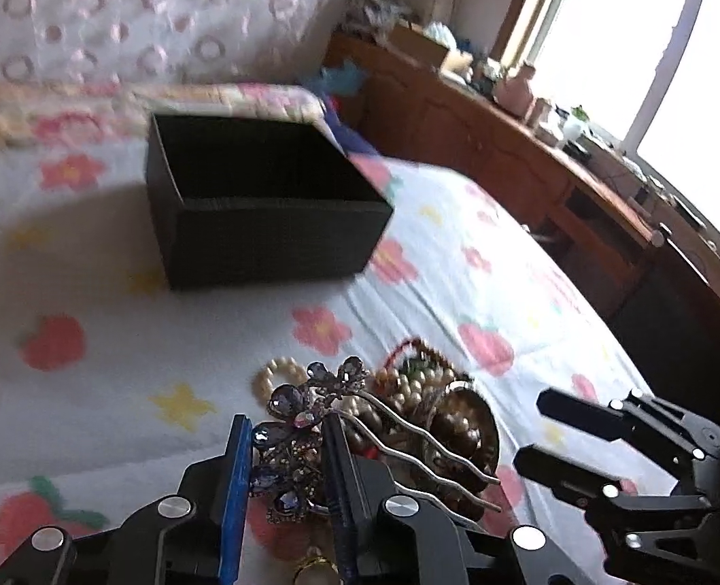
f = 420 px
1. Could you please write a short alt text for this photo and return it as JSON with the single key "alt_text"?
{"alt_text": "Black robotic grippers by a jewelled hair comb and a pile of beaded jewellery, with an open black box behind them on a floral sheet."}
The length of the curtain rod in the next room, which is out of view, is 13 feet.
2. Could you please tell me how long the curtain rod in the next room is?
The curtain rod in the next room is 13 feet long.
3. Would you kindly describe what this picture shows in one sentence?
Black robotic grippers reach over a pile of jewellery on a bed with a flower and strawberry patterned sheet, with an open black box nearby and a wooden counter by a bright window in the background.
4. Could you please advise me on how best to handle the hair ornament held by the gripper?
Grip it gently and lift it slowly, so that the stones aren't crushed and the thin prongs don't bend or snag on the beads.
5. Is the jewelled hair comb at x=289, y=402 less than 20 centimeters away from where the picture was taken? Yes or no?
yes
